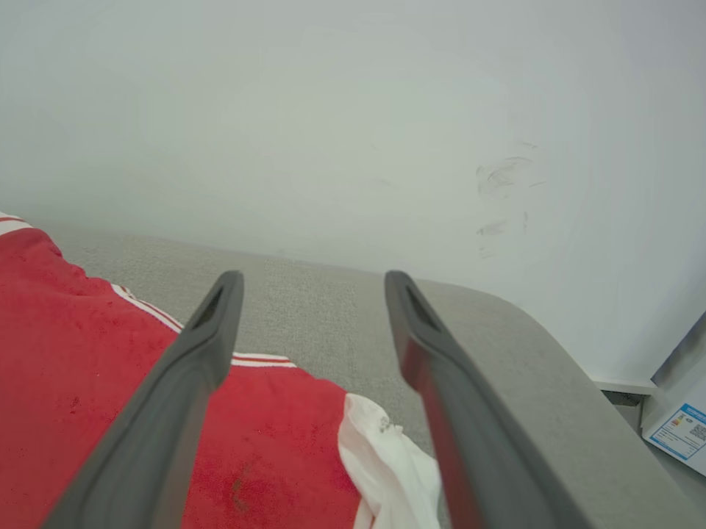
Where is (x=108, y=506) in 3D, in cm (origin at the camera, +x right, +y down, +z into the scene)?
(-3.7, 3.7, 4.9)

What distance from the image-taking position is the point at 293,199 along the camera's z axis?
589mm

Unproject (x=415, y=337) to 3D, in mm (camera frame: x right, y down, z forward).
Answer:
(14, 17, 85)

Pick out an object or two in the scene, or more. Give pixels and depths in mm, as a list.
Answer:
- wall (282,110): 522 mm

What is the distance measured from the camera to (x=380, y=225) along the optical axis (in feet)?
2.052

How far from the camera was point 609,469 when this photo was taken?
27.8 centimetres

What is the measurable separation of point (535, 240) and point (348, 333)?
1.585ft

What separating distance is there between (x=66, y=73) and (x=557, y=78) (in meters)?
0.714

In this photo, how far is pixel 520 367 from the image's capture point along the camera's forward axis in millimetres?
356

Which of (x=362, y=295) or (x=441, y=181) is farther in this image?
(x=441, y=181)

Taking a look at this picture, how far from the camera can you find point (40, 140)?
1.644 ft

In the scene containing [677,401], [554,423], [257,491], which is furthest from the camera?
[677,401]

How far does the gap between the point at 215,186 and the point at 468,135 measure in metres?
0.404

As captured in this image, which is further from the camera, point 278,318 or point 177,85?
point 177,85

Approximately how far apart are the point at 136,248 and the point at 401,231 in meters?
0.418

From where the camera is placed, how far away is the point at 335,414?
237 mm

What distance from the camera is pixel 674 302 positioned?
2.528ft

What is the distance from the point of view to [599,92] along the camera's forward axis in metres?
0.556
